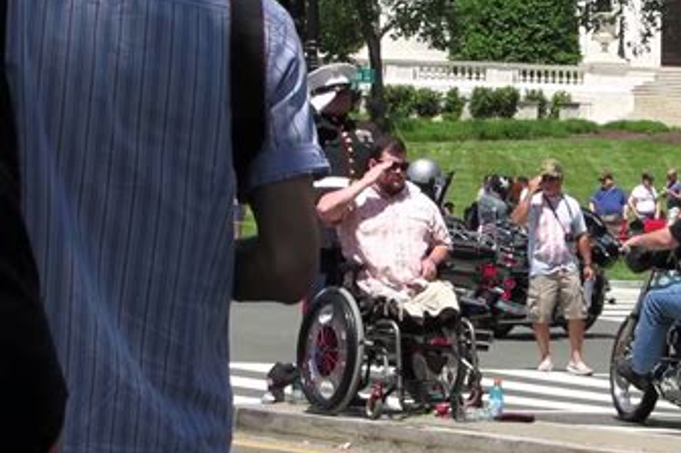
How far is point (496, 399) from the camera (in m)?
13.648
